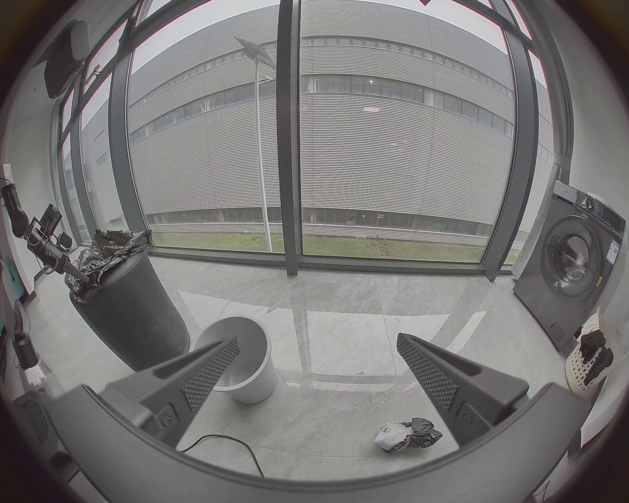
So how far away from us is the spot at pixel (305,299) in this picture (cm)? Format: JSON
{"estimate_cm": 86.1}

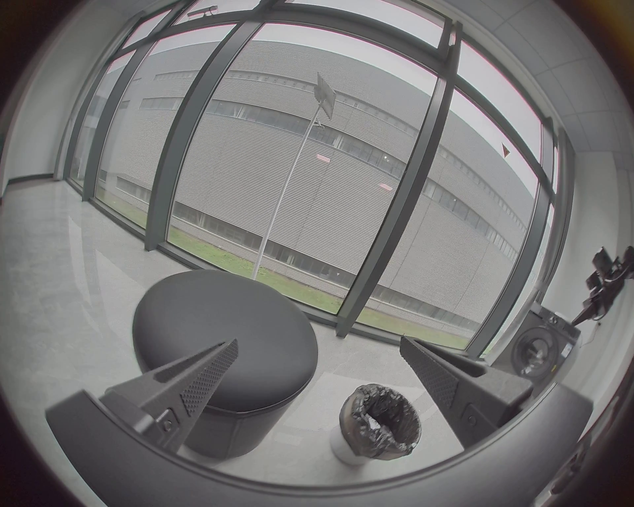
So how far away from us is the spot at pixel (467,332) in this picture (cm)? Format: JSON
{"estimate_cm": 129.8}

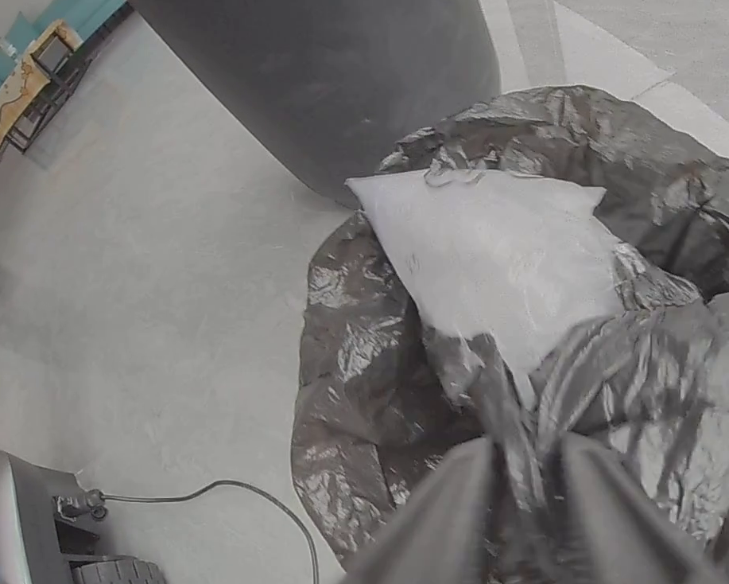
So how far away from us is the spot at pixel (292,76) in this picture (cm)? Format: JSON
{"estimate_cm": 34.8}

